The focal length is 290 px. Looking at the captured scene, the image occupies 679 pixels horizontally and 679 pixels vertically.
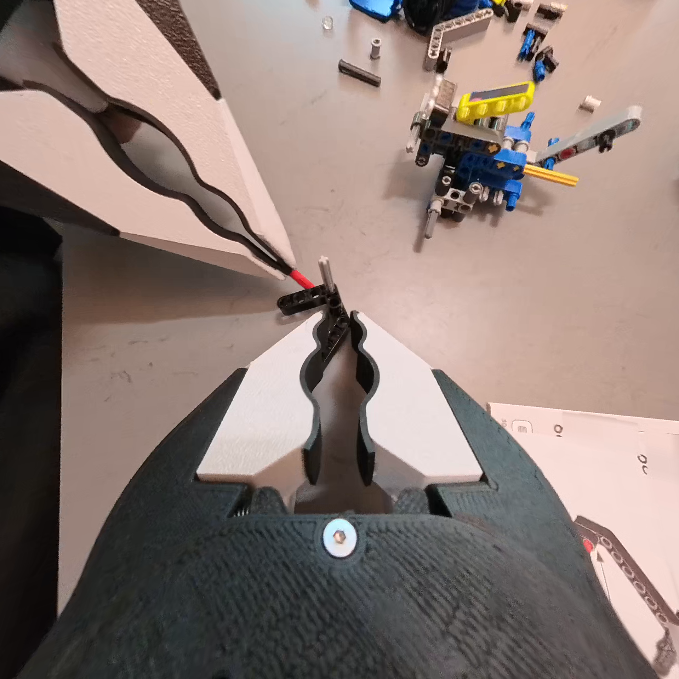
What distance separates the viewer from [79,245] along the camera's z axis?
16.8 cm

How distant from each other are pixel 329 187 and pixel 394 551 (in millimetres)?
186

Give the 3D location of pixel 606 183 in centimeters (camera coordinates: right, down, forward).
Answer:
(16.9, -9.9, 18.0)

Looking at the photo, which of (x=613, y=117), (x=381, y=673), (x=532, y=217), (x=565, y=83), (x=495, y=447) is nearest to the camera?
(x=381, y=673)

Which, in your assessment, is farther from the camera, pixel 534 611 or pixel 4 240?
pixel 4 240

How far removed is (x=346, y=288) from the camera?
0.537 feet

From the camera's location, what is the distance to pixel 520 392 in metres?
0.15

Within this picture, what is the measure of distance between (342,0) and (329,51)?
53 millimetres

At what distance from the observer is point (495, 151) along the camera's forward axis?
143mm

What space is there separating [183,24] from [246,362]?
0.13 metres

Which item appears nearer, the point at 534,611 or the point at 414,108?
the point at 534,611

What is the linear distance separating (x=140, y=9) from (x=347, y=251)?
0.12m

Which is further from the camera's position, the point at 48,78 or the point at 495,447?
the point at 48,78

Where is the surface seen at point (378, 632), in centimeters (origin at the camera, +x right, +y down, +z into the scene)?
(0.5, 4.1, 4.0)

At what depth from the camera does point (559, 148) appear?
155mm

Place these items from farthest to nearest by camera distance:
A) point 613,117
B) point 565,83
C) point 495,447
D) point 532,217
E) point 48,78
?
point 565,83 → point 532,217 → point 613,117 → point 48,78 → point 495,447

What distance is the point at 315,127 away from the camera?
0.622ft

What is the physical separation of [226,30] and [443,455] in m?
0.31

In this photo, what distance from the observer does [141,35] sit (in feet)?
0.27

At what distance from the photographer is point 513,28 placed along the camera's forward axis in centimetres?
21.1

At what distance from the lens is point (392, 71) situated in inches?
7.91

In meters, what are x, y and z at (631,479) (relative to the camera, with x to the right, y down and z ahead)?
(0.142, 0.068, 0.139)

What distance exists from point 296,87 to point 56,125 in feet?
0.55
